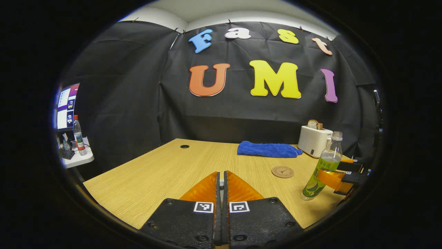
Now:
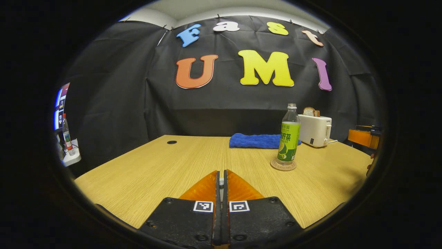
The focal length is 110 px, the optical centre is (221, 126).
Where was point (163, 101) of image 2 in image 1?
[176, 106]
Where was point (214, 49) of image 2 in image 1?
[226, 58]
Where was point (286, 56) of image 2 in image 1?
[296, 67]
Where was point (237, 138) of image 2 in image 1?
[244, 146]
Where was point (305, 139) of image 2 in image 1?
[306, 149]
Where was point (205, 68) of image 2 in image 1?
[218, 77]
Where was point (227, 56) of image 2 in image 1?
[238, 66]
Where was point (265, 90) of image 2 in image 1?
[273, 101]
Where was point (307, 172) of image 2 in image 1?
[302, 180]
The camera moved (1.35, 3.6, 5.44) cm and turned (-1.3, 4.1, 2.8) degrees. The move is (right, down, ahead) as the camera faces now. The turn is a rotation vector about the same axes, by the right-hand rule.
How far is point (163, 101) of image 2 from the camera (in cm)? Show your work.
In image 1: (176, 106)
Lens distortion: too large to triangulate
Estimated depth ≈ 72.8 cm
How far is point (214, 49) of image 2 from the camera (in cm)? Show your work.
In image 1: (226, 58)
Lens distortion: too large to triangulate
Estimated depth ≈ 63.5 cm
